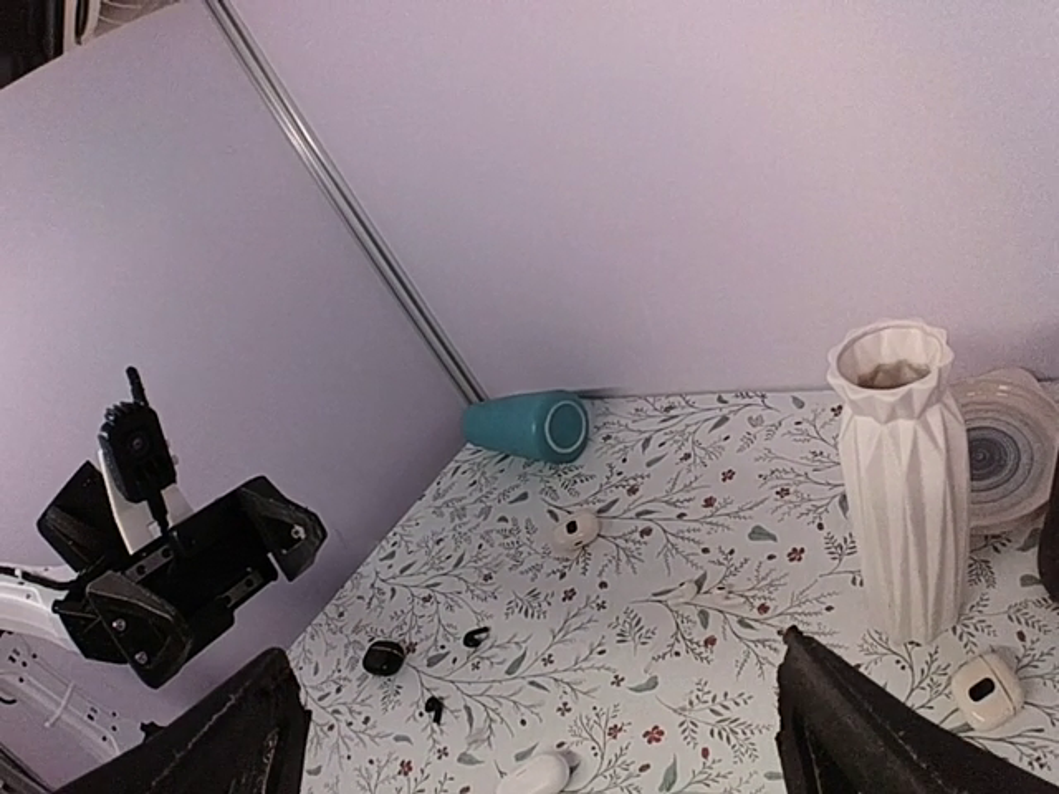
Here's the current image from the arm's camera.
The true width of the teal speaker is 8 centimeters.
The camera is separated from the teal speaker by 72 centimeters.
